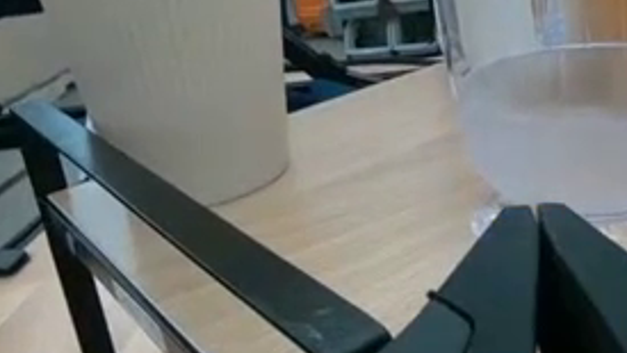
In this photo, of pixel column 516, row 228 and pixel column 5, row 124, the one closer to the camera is pixel column 516, row 228.
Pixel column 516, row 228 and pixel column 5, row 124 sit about 86 cm from each other.
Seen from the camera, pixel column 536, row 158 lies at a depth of 17 cm.
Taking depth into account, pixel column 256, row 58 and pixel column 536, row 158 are 10 cm apart.
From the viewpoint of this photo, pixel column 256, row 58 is 24 cm away.
